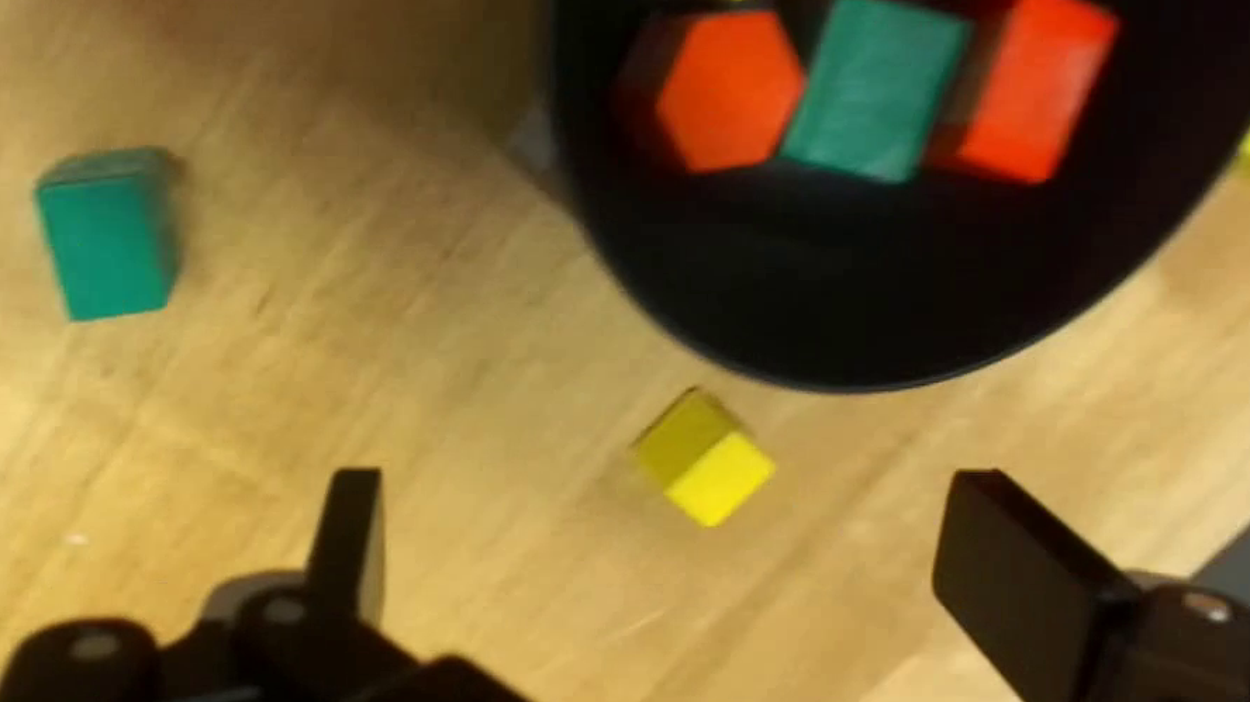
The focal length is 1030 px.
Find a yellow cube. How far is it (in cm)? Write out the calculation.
Pixel: (708, 463)
Opposite edges: (659, 415), (742, 503)
Span in the image = sqrt((742 - 659)^2 + (503 - 415)^2) = 121 px
Physical span: about 3.7 cm
Distance from the camera = focal length * physical span / span in the image = 1030 * 3.7 / 121 = 31.5 cm
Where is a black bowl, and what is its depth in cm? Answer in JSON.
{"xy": [849, 303], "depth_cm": 26.4}
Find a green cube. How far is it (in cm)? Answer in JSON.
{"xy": [106, 239], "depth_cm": 23.8}
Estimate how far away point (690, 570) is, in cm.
35.1
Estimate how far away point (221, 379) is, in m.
0.293
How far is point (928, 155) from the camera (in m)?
0.258
